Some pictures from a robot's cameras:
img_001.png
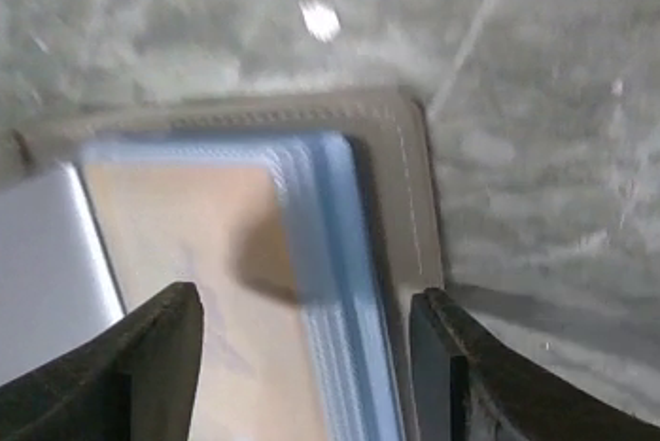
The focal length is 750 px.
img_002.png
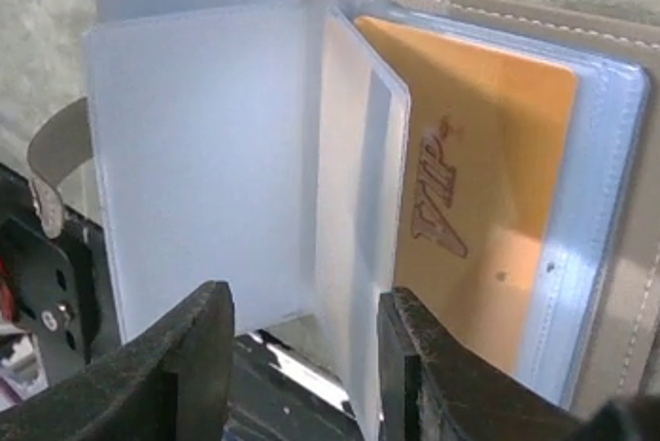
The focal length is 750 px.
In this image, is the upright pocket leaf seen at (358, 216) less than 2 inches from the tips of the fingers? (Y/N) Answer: Y
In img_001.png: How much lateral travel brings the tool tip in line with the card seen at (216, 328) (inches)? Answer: Roughly 1.0 inches to the left.
